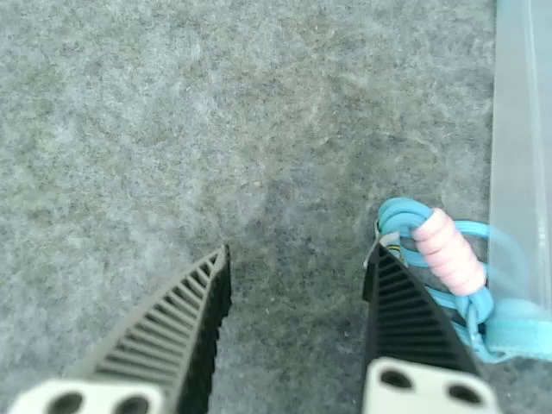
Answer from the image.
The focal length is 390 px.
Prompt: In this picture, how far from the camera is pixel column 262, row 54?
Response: Its depth is about 17.6cm.

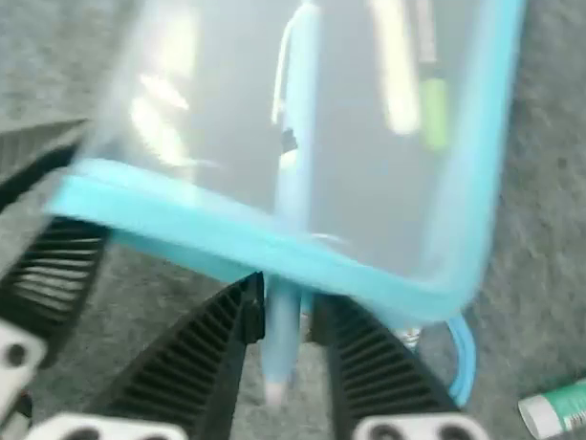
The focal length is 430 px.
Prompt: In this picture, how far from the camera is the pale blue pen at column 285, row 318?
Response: Its depth is about 13.2cm.

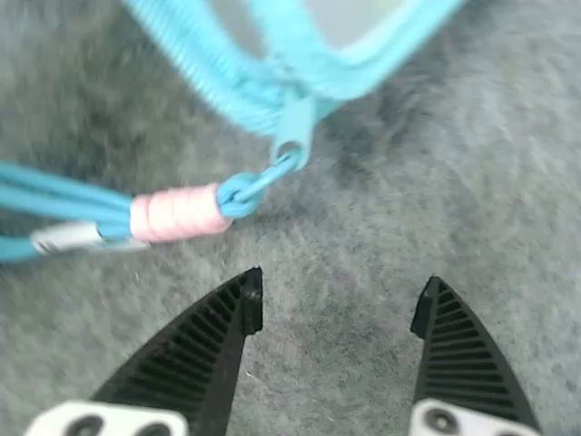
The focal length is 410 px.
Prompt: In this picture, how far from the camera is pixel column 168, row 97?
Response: Its depth is about 16.8cm.

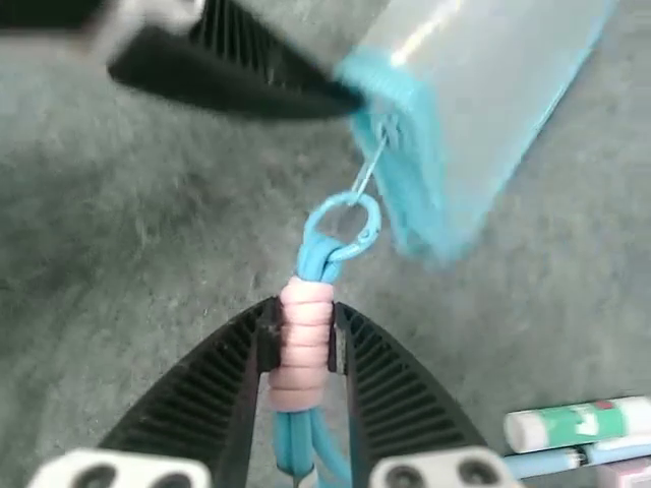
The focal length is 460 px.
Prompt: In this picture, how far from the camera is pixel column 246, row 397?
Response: Its depth is about 9.8cm.

